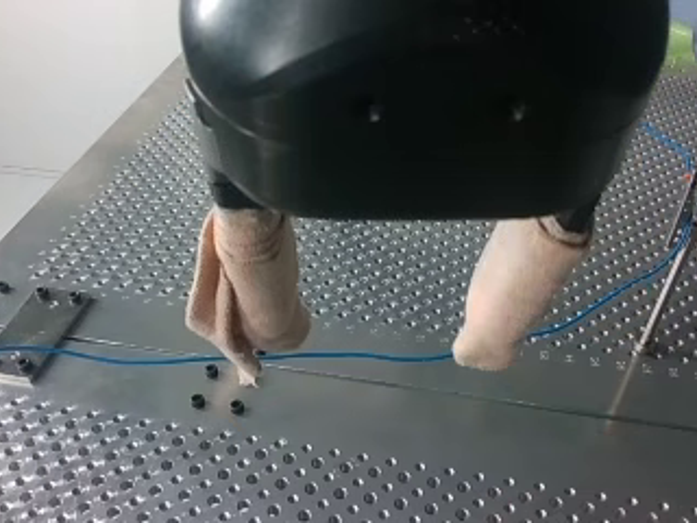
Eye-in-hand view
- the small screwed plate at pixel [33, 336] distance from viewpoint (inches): 21.2
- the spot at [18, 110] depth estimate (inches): 71.8
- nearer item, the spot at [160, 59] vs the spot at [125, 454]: spot at [125, 454]
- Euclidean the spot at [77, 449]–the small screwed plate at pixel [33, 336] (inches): 5.0
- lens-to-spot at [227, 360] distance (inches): 20.5
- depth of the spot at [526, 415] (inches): 19.2
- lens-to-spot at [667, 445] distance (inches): 18.4
